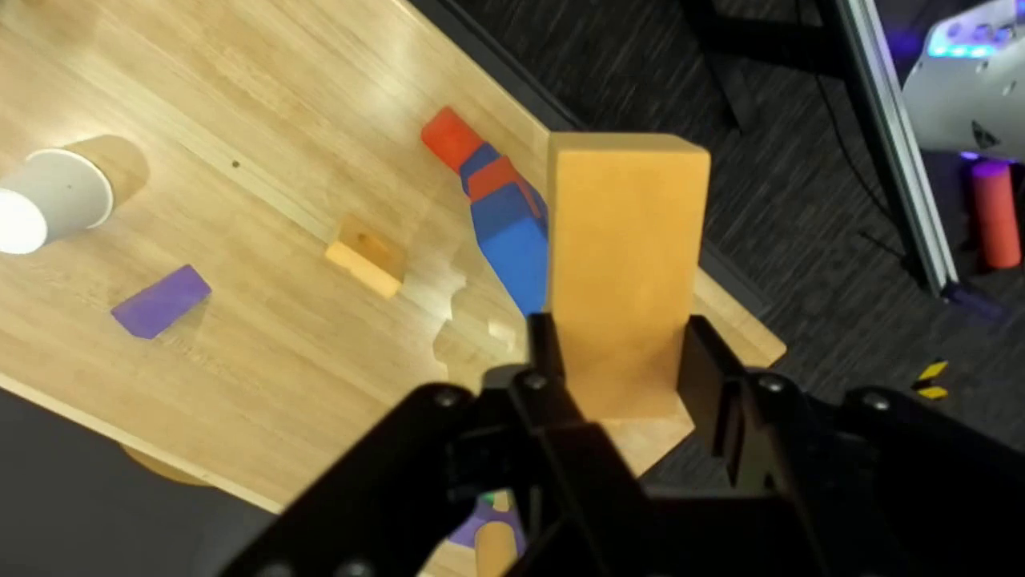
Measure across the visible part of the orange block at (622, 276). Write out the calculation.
Physical size ≈ 4.1 cm
Edges: (549, 275), (694, 278)
Size in the image = √((694 − 549)² + (278 − 275)²) = 145 px
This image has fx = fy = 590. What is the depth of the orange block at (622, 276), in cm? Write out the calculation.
Depth = focal length × physical size / size in the image = 590 × 4.1 / 145 = 16.7 cm
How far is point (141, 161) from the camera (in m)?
0.556
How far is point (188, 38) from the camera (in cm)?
51.3
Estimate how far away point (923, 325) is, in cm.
200.6
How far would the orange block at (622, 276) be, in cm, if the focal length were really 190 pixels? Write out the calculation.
Depth = focal length × physical size / size in the image = 190 × 4.1 / 145 = 5.4 cm
